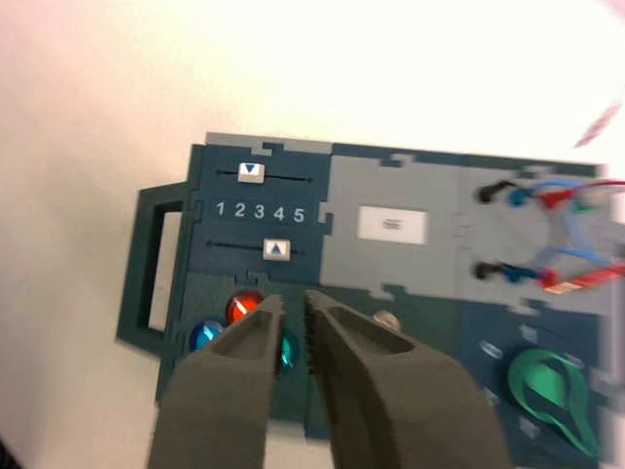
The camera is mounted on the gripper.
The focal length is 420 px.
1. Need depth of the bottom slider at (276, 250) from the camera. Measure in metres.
0.301 metres
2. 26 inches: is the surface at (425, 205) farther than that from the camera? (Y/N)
N
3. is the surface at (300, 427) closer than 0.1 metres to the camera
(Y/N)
N
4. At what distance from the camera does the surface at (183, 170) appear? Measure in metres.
0.409 metres
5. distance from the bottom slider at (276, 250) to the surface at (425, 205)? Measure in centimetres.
11.7 centimetres
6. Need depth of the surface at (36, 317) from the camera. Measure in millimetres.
382 millimetres
